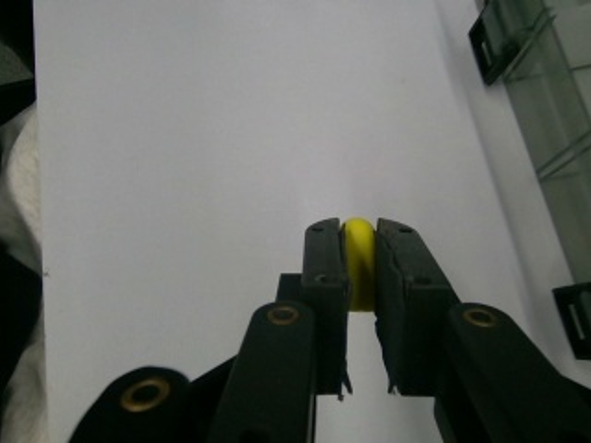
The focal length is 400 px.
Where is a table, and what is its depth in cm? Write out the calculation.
Position in the image: (222, 139)
Edge pixels: (44, 220), (540, 196)
Size in pixels = sqrt((540 - 44)^2 + (220 - 196)^2) = 497 px
Actual size: about 21.7 cm
Distance from the camera = focal length * actual size / size in pixels = 400 * 21.7 / 497 = 17.5 cm
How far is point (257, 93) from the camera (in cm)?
18.8
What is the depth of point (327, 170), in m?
0.177
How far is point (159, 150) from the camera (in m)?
0.183
